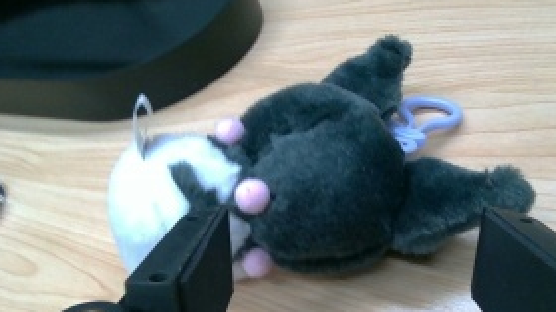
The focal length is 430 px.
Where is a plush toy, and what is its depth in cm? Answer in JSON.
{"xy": [334, 201], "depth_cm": 13.5}
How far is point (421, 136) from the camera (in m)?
0.18
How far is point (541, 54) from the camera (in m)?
0.21
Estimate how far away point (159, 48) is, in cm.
29.1
